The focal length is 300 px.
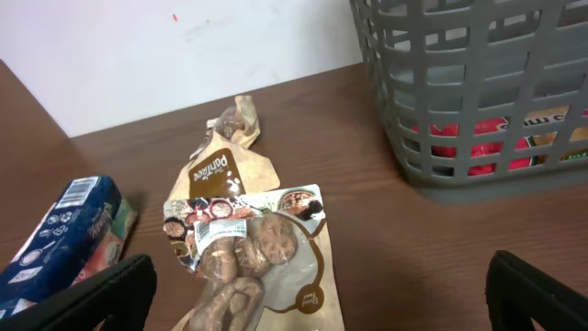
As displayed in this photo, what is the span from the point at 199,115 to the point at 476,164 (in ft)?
1.66

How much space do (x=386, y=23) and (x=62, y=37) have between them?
0.65 meters

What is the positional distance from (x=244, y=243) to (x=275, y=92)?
398 mm

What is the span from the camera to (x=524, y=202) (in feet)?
0.88

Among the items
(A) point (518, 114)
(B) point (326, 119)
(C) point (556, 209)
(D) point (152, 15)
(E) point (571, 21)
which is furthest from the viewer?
(D) point (152, 15)

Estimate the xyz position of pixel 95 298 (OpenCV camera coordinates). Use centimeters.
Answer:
(-4.6, 3.0, 6.8)

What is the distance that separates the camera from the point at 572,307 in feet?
0.20

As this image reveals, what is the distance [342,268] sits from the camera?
0.27m

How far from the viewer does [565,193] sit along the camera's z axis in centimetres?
26.5

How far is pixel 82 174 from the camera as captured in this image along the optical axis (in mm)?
531

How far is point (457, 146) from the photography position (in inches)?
8.99

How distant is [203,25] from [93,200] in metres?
0.38

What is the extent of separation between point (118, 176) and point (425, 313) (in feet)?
1.59

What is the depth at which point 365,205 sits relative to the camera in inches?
12.40

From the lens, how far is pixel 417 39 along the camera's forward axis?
6.66 inches

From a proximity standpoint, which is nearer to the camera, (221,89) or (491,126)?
(491,126)

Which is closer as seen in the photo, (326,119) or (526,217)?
(526,217)

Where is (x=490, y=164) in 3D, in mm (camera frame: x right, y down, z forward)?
(162, -2, 248)

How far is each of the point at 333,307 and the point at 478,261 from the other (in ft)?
0.40

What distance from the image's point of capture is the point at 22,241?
42.0cm

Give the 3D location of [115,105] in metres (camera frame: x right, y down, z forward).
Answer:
(-0.394, -0.133, 0.644)

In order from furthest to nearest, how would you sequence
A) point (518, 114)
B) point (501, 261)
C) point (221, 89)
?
1. point (221, 89)
2. point (518, 114)
3. point (501, 261)

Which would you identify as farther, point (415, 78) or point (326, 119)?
point (326, 119)
